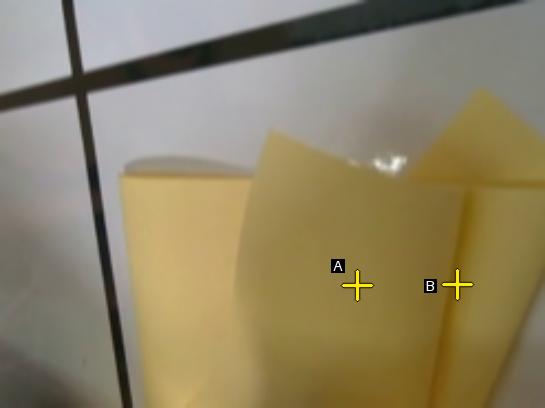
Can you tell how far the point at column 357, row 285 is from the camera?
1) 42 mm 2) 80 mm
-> 2
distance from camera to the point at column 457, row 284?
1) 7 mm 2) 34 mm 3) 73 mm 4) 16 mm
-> 3
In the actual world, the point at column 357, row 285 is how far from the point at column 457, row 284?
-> 13 mm
